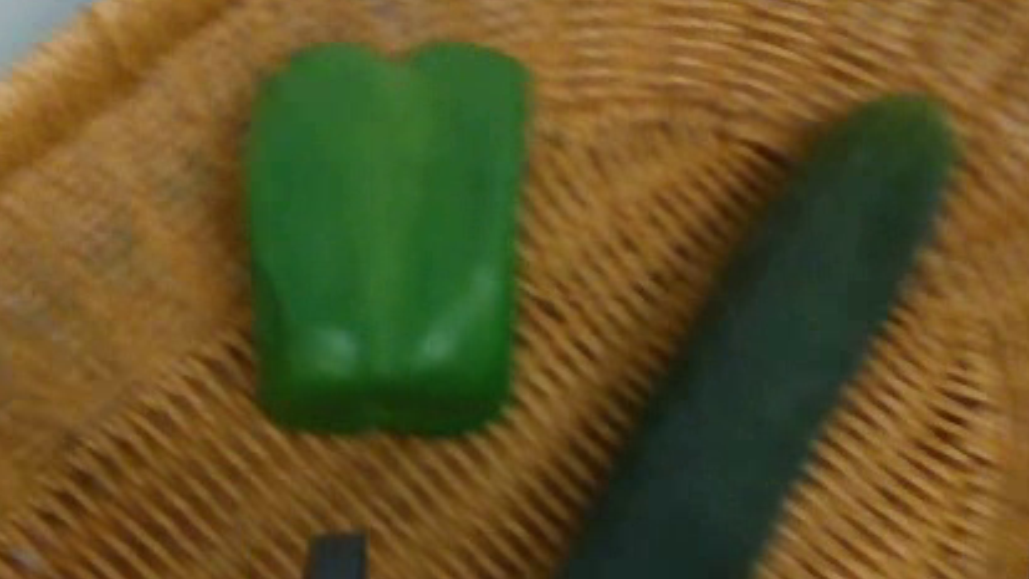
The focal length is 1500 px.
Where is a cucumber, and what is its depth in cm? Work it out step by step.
Pixel: (724, 460)
Opposite edges: (653, 398), (800, 476)
Span in pixels = √((800 - 653)² + (476 - 398)²) = 166 px
Actual span ≈ 3.4 cm
Distance = focal length × actual span / span in pixels = 1500 × 3.4 / 166 = 30.7 cm
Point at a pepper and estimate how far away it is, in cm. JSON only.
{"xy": [388, 239], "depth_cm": 30.2}
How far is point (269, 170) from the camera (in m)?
0.31
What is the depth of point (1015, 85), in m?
0.35
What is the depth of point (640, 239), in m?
0.37
